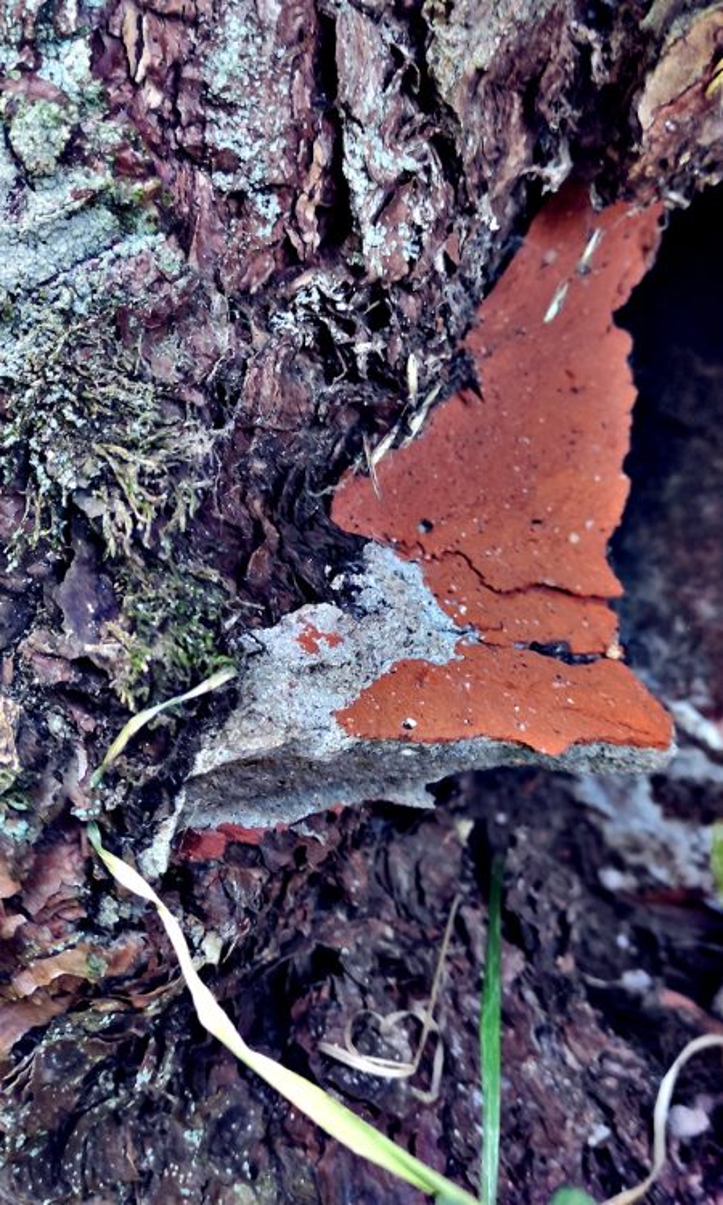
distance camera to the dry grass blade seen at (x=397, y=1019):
21.8 centimetres
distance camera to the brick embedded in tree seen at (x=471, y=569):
21.3 centimetres
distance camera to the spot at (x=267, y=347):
19.5 centimetres
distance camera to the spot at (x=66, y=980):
18.2 centimetres
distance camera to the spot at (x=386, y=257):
19.5 centimetres
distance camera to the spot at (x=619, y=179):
21.8 centimetres
